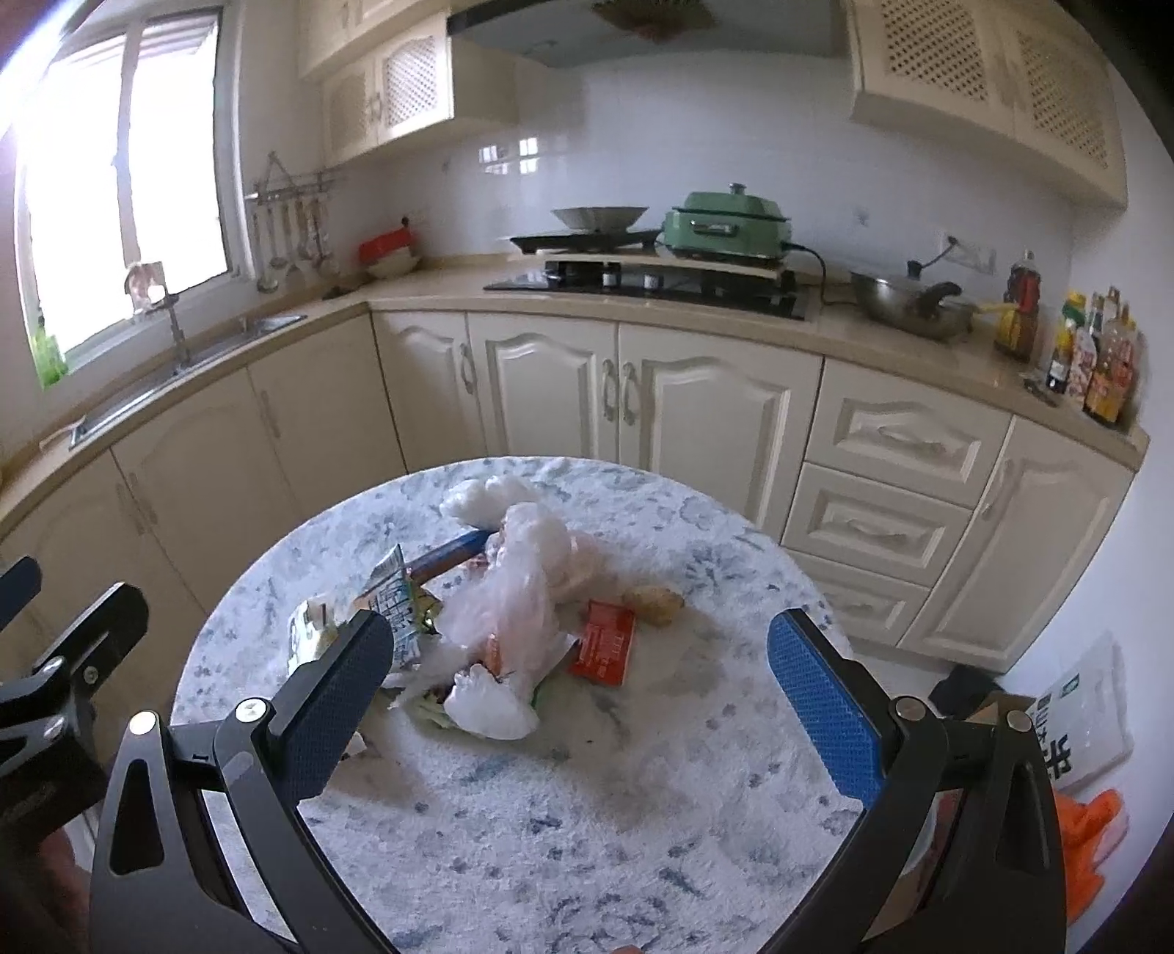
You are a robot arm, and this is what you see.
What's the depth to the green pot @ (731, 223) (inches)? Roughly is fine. 29 in
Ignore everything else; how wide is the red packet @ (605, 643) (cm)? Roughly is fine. 4 cm
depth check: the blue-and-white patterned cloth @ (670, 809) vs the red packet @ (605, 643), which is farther The red packet
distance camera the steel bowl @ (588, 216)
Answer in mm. 954 mm
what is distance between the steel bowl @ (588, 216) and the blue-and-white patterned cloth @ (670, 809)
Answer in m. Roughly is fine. 1.11 m
